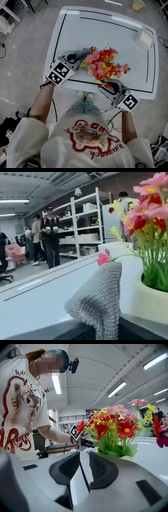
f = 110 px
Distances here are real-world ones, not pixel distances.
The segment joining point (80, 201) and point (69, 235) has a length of 1.28 m.
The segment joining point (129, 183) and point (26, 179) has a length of 3.25 m.
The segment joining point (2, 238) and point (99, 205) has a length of 2.46 m.
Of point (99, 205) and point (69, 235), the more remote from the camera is point (69, 235).
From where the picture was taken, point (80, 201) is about 3.33 m away.
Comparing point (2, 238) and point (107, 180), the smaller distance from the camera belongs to point (2, 238).
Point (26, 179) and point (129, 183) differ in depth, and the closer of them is point (129, 183).
